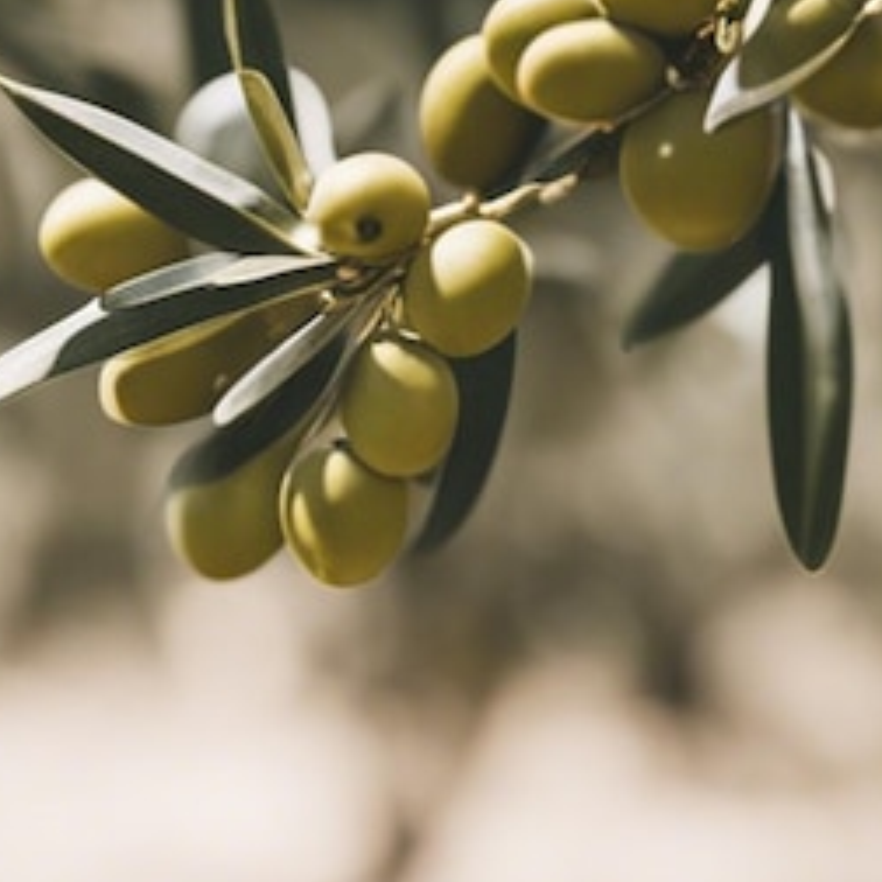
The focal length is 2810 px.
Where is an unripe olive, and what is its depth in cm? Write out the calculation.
Position in the image: (190, 365)
Opposite edges: (103, 411), (309, 306)
Size in pixels = sqrt((309 - 103)**2 + (411 - 306)**2) = 231 px
True size ~ 2.7 cm
Distance = focal length * true size / size in pixels = 2810 * 2.7 / 231 = 32.8 cm
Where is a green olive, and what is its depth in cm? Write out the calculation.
Position in the image: (470, 120)
Opposite edges: (453, 43), (491, 187)
Size in pixels = sqrt((491 - 453)**2 + (187 - 43)**2) = 149 px
True size ~ 1.8 cm
Distance = focal length * true size / size in pixels = 2810 * 1.8 / 149 = 33.9 cm
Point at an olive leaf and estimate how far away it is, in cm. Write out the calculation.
Position in the image: (806, 351)
Opposite edges: (799, 120), (813, 568)
Size in pixels = sqrt((813 - 799)**2 + (568 - 120)**2) = 448 px
True size ~ 5.4 cm
Distance = focal length * true size / size in pixels = 2810 * 5.4 / 448 = 33.9 cm
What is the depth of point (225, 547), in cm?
32.6
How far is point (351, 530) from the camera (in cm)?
31.1
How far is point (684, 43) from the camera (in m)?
0.324
